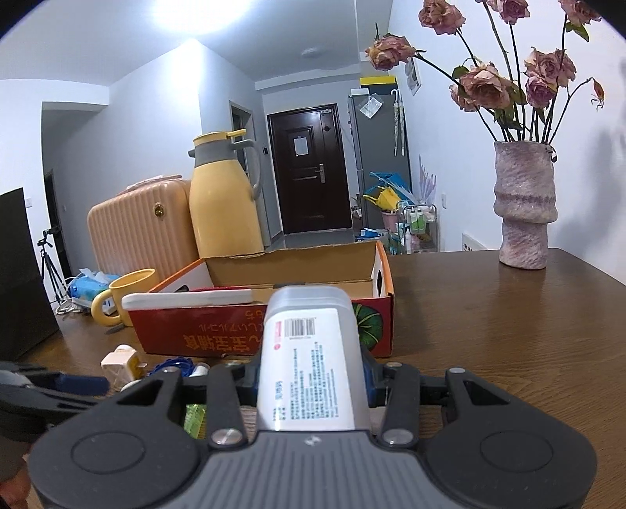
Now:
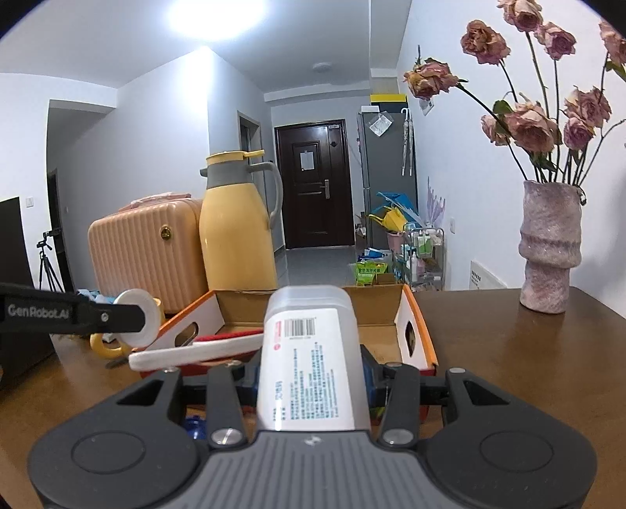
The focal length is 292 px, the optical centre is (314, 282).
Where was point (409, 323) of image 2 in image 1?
[379, 272]
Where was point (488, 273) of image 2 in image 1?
[480, 245]
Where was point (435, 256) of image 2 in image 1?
[429, 233]
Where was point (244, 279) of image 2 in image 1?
[231, 247]
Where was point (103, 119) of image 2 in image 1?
[95, 117]
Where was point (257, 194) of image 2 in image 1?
[241, 169]
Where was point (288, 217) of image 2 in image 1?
[285, 202]
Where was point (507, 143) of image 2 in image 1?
[476, 109]
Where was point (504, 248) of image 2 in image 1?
[493, 218]
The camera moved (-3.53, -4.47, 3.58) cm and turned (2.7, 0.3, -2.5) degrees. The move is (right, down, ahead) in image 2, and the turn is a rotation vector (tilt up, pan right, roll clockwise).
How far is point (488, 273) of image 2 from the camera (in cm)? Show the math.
In image 1: (480, 245)
Lens distortion: too large to triangulate
Estimated depth: about 114.7 cm
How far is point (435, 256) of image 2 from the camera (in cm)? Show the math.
In image 1: (429, 233)
Lens distortion: too large to triangulate
Estimated depth: about 194.1 cm
